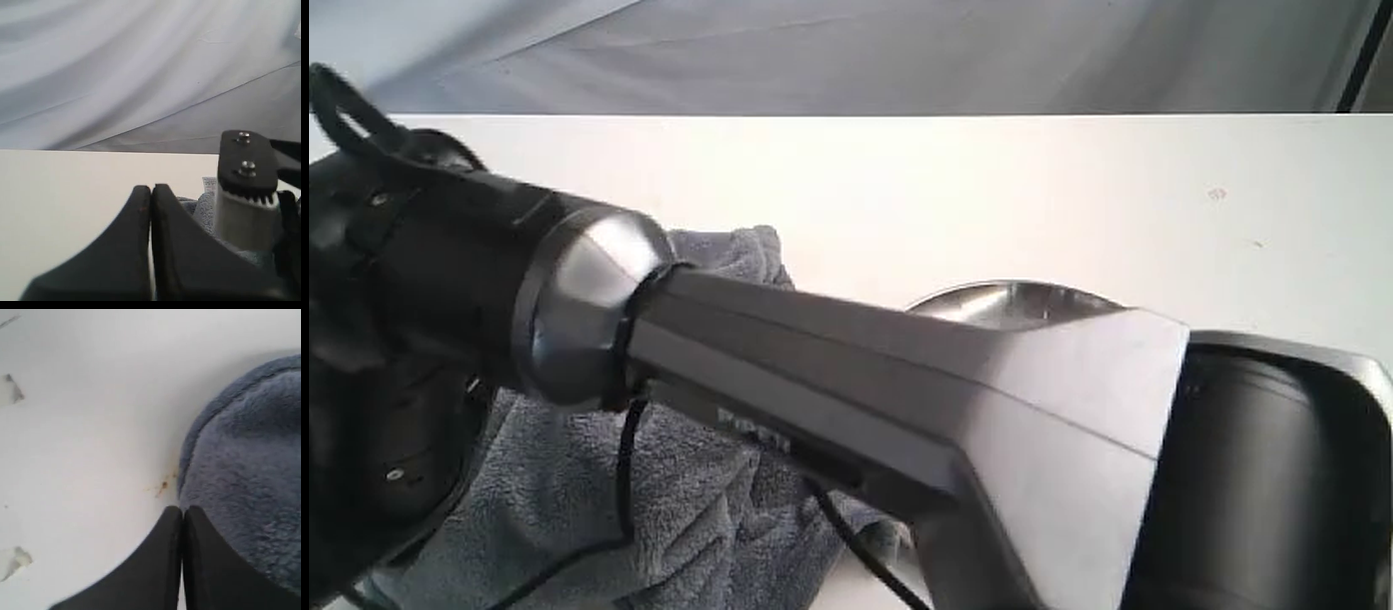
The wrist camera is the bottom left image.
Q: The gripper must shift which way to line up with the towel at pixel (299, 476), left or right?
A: I'm going with right.
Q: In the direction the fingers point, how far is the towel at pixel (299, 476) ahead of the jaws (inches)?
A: I'd say 1 inch.
